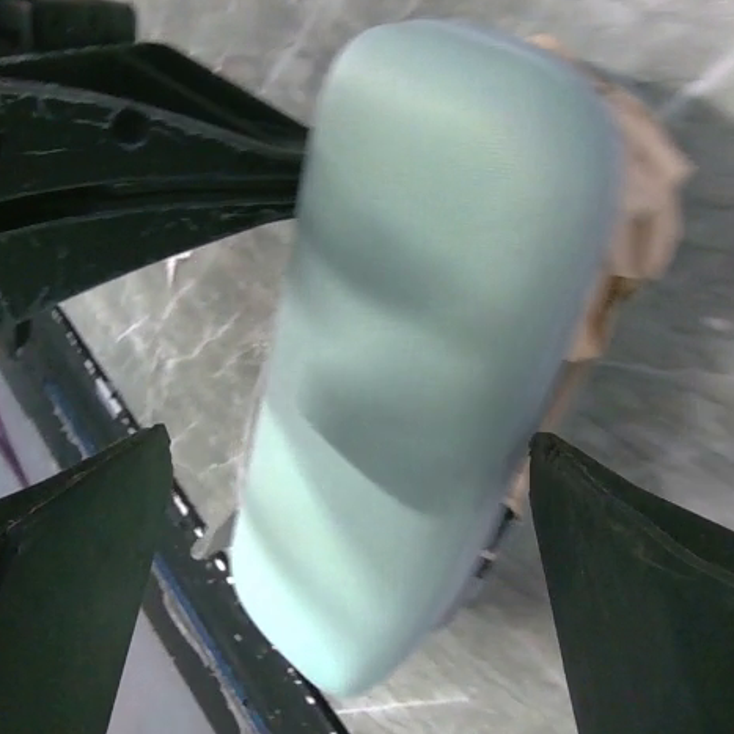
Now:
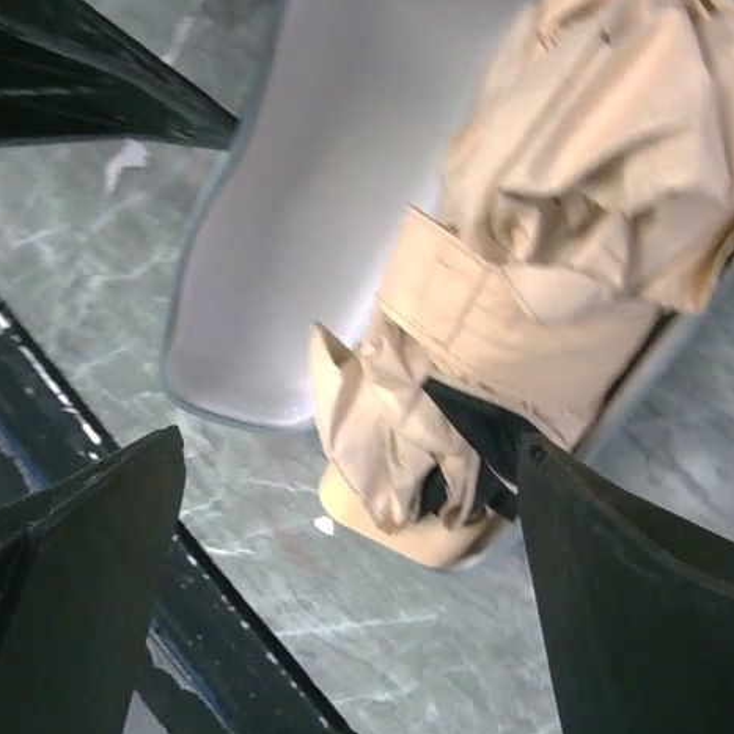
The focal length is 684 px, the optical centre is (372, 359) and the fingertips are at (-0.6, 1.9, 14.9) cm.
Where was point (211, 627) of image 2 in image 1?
[284, 702]
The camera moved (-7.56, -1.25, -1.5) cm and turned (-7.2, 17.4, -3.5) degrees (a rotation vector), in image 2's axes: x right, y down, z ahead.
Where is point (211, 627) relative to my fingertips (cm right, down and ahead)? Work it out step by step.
In image 1: (284, 702)
Lens distortion: small
Corrected for the turn = (284, 702) rotated by (7.2, -17.4, 3.5) degrees = (49, 613)
Parallax in x = 49 − 211 = -162 px
Pixels from centre = 49 − 372 = -323 px
Depth = (focal length × move right − pixels from centre × move ahead) ÷ parallax = (684 × (-7.56) − (-323) × (-1.5)) ÷ (-162) = (-5171.04 − 484.5) ÷ (-162) = -5655.54 ÷ (-162) = 34.9 cm
Right of the camera ≈ -8.3 cm
Down from the camera ≈ 13.8 cm
Offset = (right, down, depth) − fingertips = (-8.3, 13.8, 34.9) − (-0.6, 1.9, 14.9) = (-7.7, 11.9, 20.0) cm
Between the fingers? no
